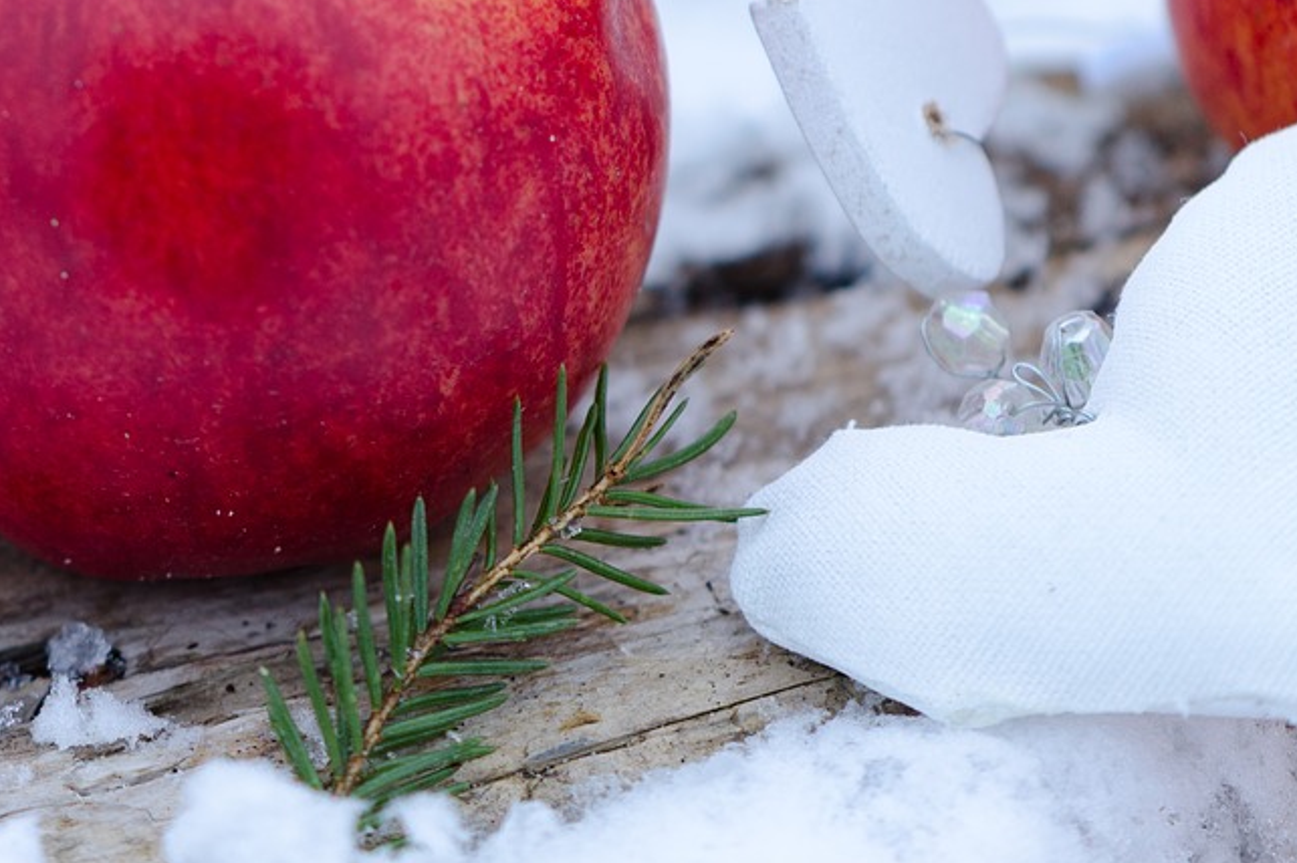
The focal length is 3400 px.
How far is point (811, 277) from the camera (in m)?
0.35
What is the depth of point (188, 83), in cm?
26.4
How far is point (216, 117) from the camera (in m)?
0.27
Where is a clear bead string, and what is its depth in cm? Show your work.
Pixel: (1013, 376)
Edges: (924, 341), (1094, 384)
Span in pixels = sqrt((1094 - 924)^2 + (384 - 341)^2) = 175 px
Actual span ≈ 1.5 cm
Distance from the camera = focal length * actual span / span in pixels = 3400 * 1.5 / 175 = 29.1 cm
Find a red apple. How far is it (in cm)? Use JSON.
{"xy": [206, 134], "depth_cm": 26.5}
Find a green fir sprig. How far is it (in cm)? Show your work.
Pixel: (483, 599)
Edges: (297, 775), (727, 337)
Span in pixels = sqrt((727 - 297)^2 + (775 - 337)^2) = 614 px
Actual span ≈ 4.8 cm
Distance from the camera = focal length * actual span / span in pixels = 3400 * 4.8 / 614 = 26.6 cm
